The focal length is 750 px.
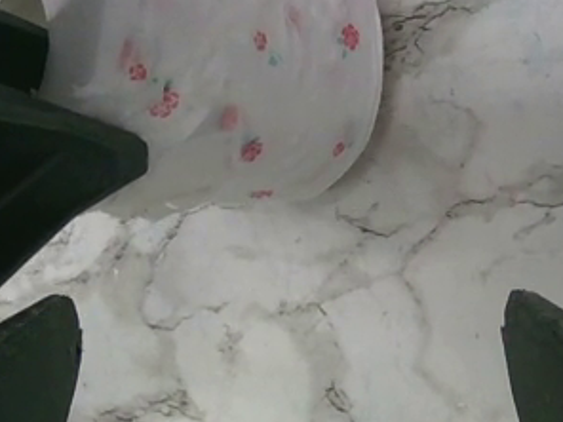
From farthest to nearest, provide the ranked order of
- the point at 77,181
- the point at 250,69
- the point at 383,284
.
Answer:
the point at 383,284
the point at 250,69
the point at 77,181

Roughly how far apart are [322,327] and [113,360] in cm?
13.5

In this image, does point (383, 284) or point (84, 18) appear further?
point (383, 284)

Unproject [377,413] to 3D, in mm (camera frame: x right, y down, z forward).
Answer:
(37, 78, 287)

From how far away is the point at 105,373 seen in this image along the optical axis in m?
0.392

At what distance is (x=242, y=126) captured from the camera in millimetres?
231

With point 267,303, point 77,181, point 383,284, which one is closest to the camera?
point 77,181

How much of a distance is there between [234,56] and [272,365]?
15.1cm

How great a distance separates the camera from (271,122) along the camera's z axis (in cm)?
23.9

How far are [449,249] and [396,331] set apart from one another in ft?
0.126

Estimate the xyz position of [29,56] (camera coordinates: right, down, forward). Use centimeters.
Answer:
(-7.0, -4.4, 21.3)

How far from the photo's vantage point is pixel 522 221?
10.08 inches

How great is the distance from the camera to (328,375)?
30.3 cm

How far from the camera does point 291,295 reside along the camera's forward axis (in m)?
0.318

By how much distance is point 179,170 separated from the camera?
0.228 metres

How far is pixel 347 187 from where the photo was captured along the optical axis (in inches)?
11.96

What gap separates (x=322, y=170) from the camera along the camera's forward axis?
27.2 cm

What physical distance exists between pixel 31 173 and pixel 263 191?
9.6 centimetres

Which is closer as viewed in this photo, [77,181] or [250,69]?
[77,181]

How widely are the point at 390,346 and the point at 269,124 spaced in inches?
4.06

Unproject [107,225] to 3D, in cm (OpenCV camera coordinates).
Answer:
(-9.1, 0.7, 39.9)

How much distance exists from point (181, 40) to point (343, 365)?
0.151 meters
